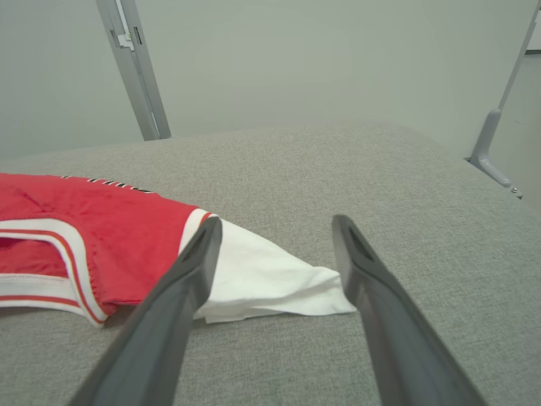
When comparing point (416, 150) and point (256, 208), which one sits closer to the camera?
point (256, 208)

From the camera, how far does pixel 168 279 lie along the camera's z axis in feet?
0.253

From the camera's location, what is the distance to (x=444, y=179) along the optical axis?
311mm

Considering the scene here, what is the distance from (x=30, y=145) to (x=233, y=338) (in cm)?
83.4

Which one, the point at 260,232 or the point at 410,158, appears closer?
the point at 260,232

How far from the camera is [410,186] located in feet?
0.976

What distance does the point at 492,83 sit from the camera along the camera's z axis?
0.780 metres

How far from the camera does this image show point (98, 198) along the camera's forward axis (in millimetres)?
218

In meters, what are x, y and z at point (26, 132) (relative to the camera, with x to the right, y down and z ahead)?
(-0.624, -0.181, 0.676)

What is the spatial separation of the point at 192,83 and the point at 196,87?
0.043ft

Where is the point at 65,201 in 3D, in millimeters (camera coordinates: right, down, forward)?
(-166, -1, 218)

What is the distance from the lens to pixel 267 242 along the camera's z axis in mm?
202

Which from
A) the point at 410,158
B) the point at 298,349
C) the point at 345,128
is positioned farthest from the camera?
the point at 345,128

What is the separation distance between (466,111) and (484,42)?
19.0cm

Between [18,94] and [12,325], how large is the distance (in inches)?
27.61

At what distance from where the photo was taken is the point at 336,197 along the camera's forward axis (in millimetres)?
282

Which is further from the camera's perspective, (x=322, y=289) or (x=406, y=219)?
(x=406, y=219)

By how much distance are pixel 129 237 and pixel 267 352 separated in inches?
4.82

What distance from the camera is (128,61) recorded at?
0.625m

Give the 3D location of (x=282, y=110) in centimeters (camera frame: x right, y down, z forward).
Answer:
(3.1, -25.2, 75.3)

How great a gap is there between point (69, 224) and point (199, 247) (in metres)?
0.169

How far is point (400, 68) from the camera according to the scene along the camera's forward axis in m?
0.725

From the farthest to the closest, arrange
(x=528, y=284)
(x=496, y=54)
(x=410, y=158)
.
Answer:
(x=496, y=54) > (x=410, y=158) > (x=528, y=284)
